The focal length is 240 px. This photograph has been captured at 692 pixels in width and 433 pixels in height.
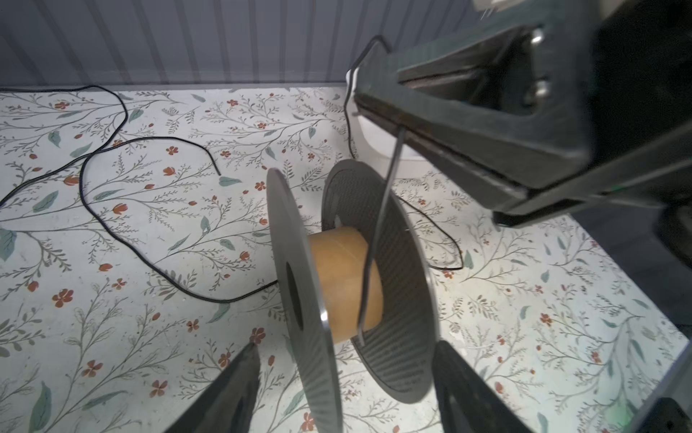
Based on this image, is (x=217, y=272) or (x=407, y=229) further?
(x=217, y=272)

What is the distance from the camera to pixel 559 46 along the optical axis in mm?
82

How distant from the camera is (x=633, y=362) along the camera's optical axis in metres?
0.367

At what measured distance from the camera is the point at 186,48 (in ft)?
1.446

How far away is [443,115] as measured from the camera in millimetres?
86

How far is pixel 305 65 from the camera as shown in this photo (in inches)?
21.67

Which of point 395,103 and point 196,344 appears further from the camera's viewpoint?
point 196,344

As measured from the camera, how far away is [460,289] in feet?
1.192

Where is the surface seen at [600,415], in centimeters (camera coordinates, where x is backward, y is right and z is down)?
(-31.4, 32.9, 24.0)

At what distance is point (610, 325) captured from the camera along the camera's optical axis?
392 mm

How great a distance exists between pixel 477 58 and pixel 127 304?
35.9 cm

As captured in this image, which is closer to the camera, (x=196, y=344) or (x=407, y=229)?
(x=407, y=229)

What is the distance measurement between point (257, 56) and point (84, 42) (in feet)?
0.860

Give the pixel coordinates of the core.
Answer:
[337,277]

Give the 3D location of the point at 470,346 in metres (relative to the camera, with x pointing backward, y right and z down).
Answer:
(-0.321, 0.164, 0.160)

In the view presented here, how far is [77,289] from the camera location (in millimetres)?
254

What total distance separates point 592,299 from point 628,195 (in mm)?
481

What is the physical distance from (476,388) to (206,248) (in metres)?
0.320

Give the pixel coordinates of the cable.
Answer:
(224, 301)
